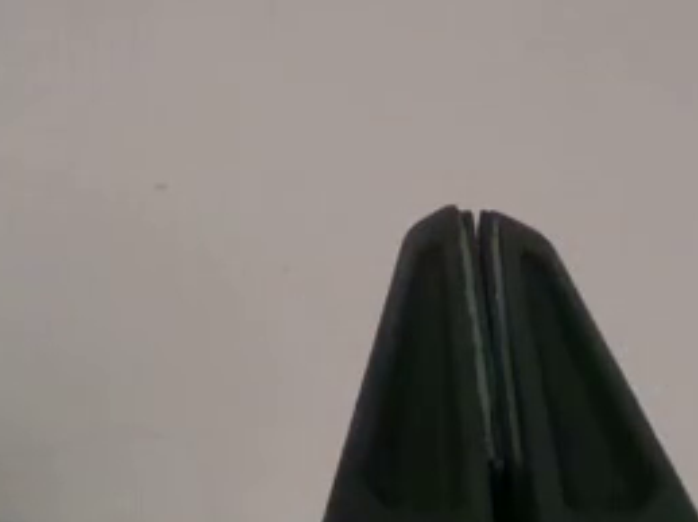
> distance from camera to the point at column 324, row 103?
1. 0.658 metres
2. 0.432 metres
2
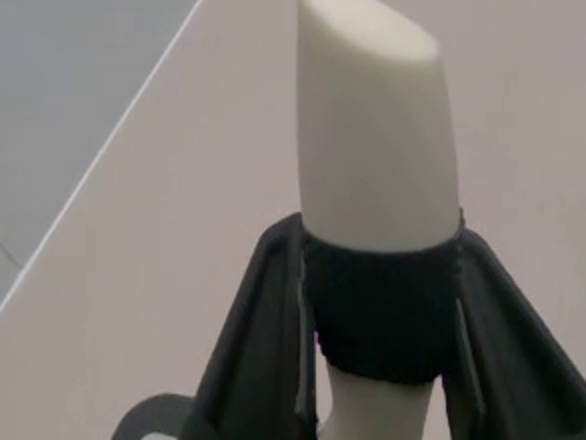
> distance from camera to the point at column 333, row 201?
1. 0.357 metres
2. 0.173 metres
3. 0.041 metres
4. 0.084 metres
4
